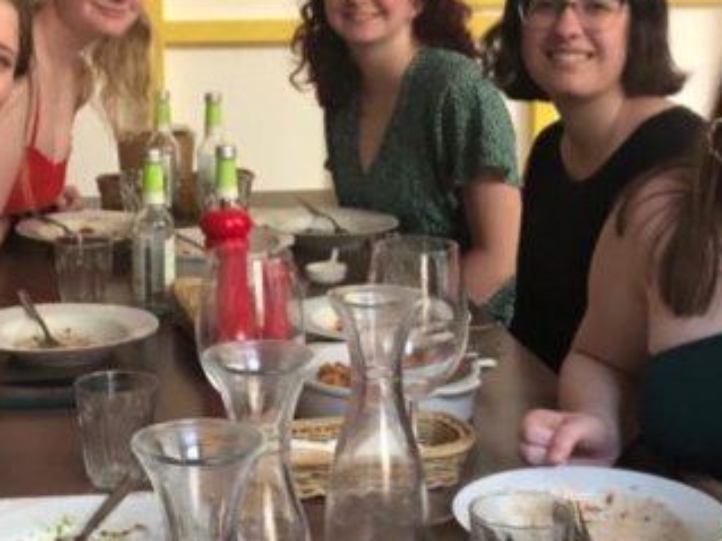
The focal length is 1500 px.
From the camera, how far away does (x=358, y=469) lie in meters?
1.30

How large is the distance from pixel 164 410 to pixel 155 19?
259 centimetres

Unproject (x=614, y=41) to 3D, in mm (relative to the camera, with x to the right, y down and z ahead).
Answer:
(424, -383, 2532)

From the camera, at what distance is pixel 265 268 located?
1838 mm

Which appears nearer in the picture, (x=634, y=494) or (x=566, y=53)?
(x=634, y=494)

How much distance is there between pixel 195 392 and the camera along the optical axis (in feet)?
6.32

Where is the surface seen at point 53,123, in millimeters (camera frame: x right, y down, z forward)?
(-708, -338, 3430)

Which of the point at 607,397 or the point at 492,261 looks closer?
the point at 607,397

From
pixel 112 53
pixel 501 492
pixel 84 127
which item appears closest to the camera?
pixel 501 492

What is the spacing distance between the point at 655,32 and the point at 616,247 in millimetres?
796

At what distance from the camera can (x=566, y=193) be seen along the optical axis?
2.54 meters

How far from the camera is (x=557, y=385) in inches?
76.7

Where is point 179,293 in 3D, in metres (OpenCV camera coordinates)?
(-0.27, 0.03, 2.25)

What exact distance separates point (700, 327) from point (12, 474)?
789mm

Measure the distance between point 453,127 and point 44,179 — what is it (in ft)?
3.06

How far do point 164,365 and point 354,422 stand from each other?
0.81 metres

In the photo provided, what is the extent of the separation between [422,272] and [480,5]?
2.67 m

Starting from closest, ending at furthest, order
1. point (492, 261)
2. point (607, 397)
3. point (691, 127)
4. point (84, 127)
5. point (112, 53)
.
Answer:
point (607, 397) < point (691, 127) < point (492, 261) < point (112, 53) < point (84, 127)

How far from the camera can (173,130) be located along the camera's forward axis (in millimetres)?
3398

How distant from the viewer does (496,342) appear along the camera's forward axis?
2136mm

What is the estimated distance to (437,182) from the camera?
10.1 feet

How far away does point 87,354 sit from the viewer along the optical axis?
6.81 feet
